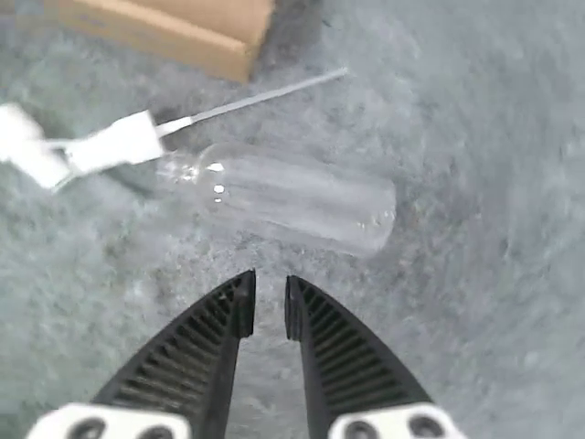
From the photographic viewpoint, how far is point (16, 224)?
0.690 feet

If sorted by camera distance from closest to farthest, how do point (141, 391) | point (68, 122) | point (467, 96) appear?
point (141, 391) → point (68, 122) → point (467, 96)

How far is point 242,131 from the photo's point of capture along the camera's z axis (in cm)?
22.8

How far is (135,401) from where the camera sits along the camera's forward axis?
8.3cm

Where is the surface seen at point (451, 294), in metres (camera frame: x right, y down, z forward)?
(0.090, 0.044, 0.249)

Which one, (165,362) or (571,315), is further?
(571,315)

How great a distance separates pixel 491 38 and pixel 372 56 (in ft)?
0.245

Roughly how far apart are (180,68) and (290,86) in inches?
2.35

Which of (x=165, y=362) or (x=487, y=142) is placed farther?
(x=487, y=142)

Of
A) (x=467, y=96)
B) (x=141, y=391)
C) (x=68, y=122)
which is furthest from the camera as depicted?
(x=467, y=96)

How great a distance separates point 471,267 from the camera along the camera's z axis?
0.817 ft

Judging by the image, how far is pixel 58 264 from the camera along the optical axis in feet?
0.708

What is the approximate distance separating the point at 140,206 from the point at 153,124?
43 millimetres

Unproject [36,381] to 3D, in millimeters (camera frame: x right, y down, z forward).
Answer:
(-139, 85, 216)

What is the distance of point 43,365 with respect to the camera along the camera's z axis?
8.53 inches

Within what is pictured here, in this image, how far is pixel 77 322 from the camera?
219 mm

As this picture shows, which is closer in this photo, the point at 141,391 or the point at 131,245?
the point at 141,391

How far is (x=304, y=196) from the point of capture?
0.234 metres

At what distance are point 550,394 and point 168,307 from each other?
241mm

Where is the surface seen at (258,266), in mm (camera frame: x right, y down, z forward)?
(-24, 26, 232)

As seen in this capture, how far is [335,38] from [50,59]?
5.87 inches

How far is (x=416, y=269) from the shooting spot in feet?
0.807

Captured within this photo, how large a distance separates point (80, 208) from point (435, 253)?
0.199m
